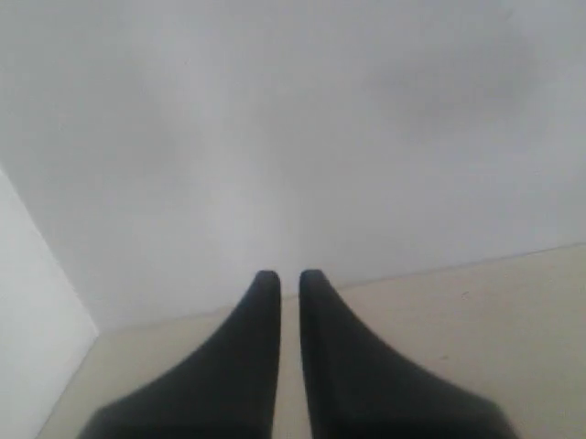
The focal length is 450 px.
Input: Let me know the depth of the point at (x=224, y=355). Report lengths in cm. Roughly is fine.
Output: 7
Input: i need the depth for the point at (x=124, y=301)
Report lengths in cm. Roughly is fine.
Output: 63
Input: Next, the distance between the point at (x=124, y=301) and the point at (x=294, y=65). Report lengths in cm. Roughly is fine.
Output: 40
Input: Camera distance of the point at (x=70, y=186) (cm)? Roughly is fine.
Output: 54
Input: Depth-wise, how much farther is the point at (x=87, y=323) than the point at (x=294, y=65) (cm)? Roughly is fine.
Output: 19
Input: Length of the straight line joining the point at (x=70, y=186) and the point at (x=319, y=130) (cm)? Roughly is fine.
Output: 30
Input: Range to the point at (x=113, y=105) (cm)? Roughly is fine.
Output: 49
